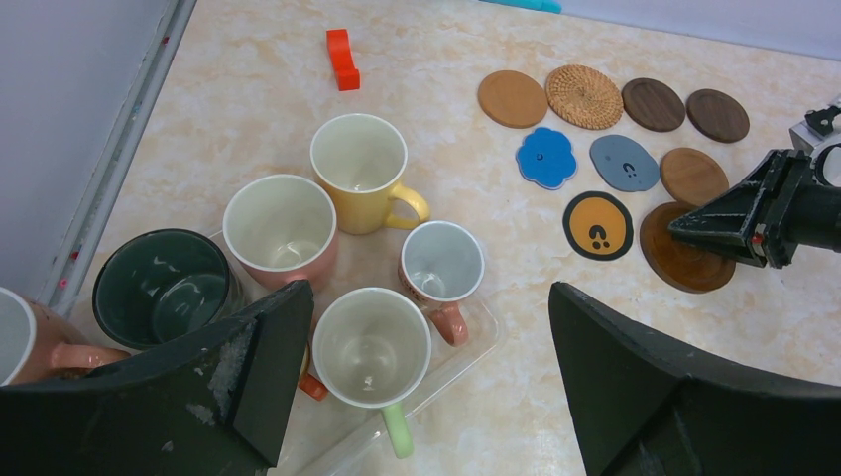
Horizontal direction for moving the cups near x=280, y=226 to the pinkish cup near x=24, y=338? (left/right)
Left
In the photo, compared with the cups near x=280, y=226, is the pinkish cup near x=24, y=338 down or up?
Down
